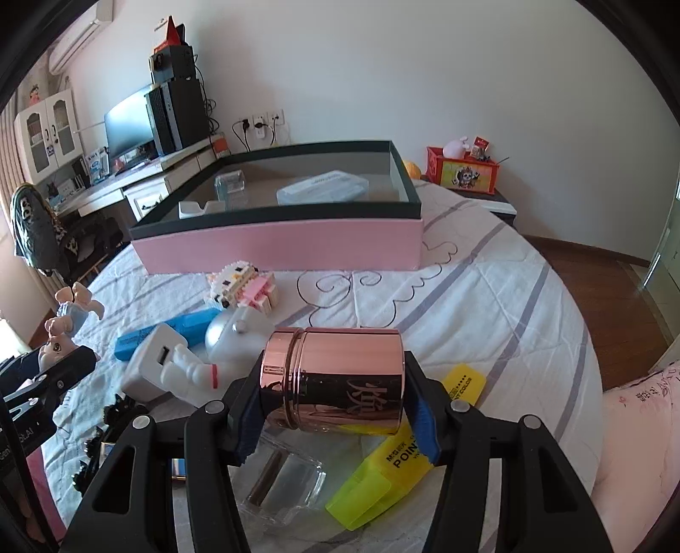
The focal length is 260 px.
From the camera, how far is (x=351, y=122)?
1.119m

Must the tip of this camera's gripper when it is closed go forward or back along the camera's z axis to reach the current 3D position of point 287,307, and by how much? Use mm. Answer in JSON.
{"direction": "forward", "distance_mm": 60}

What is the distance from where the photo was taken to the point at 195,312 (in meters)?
0.175

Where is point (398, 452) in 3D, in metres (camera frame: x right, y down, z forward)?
(0.028, 0.071, 0.097)

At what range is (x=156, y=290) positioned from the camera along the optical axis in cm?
21.7

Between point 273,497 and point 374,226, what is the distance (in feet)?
0.585

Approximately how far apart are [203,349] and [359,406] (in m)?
0.128

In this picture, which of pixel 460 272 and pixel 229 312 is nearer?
pixel 229 312

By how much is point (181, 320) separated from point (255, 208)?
0.101 metres

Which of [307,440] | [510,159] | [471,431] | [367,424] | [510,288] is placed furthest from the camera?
[510,159]

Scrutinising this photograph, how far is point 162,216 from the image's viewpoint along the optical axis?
256 mm

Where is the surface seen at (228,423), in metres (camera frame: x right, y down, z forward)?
(-0.032, 0.040, 0.068)

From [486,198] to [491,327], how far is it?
115.7cm

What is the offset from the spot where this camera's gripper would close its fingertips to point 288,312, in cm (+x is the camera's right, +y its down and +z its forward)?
(-3.4, -2.2, 5.6)

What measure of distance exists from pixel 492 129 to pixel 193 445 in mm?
1571

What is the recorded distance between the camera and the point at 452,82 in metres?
0.880

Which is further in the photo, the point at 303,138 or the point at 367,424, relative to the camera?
the point at 303,138

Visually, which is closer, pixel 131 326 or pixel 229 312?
pixel 229 312

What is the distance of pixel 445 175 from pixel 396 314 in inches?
44.68

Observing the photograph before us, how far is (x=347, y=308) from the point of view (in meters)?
0.182

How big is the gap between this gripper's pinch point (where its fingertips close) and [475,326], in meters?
0.098

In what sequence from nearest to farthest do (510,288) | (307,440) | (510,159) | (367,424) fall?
(367,424) < (307,440) < (510,288) < (510,159)

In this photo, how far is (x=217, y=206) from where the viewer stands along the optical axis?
0.216 metres

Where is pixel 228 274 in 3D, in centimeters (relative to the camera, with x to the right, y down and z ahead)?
(-8.0, -1.3, 18.6)

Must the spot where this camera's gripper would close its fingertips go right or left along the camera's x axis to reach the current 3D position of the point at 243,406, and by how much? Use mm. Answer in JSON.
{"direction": "left", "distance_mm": 30}

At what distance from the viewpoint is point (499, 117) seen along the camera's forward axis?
37.19 inches

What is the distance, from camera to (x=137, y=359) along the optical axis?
115mm
